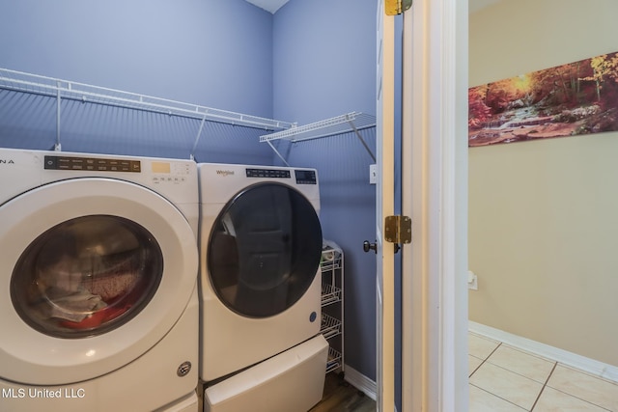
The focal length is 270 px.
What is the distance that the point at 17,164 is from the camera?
0.75 metres

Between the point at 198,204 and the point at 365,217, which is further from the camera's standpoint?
the point at 365,217

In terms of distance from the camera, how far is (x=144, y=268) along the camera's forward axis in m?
1.02

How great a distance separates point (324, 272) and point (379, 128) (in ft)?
3.30

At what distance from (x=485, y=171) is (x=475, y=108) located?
1.64 ft

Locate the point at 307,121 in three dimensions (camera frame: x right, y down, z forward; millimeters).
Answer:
(-10, -603, 1905)

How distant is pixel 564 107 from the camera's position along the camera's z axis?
5.57 ft

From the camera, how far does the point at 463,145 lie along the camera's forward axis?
0.88 m

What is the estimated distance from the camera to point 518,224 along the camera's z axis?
1.90 m

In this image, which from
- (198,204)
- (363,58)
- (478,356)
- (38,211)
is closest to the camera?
(38,211)

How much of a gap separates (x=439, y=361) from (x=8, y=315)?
48.5 inches

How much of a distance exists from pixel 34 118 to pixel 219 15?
4.29 feet

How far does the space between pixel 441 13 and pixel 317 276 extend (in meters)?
1.16

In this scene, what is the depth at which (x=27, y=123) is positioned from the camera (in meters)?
1.35

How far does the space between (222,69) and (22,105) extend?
3.66ft

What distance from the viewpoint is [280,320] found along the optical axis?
1265 millimetres

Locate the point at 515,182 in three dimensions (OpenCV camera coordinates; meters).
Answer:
(1.46, -0.16, 1.90)

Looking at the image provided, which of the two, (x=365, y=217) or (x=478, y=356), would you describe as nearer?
(x=365, y=217)

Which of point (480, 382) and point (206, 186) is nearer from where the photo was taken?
point (206, 186)

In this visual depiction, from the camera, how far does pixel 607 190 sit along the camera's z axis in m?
1.56

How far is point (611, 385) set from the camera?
1510mm

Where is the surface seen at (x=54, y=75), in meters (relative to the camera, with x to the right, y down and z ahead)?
(-1.33, -0.68, 1.40)

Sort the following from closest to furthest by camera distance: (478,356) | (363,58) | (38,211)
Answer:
(38,211) → (363,58) → (478,356)
